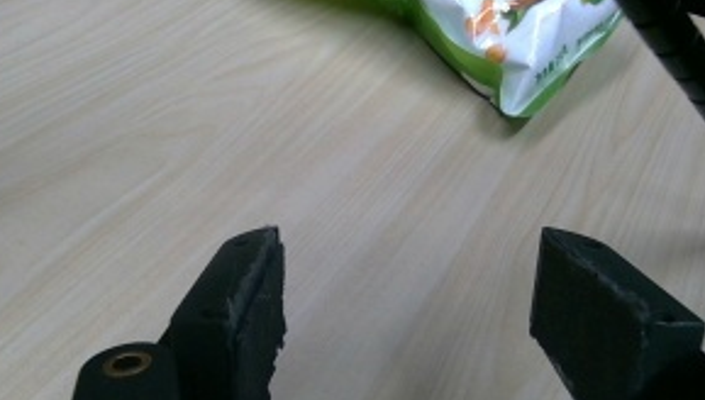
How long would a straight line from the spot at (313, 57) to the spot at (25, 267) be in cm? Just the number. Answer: 17.8
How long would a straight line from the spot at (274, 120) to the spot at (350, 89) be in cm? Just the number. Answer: 4.7
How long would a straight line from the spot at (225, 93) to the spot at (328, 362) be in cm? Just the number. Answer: 15.4
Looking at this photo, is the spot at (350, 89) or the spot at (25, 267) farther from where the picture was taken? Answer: spot at (350, 89)
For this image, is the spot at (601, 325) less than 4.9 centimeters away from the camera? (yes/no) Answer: No
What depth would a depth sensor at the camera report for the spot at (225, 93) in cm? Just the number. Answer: 26.8
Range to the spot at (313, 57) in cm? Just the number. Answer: 29.8
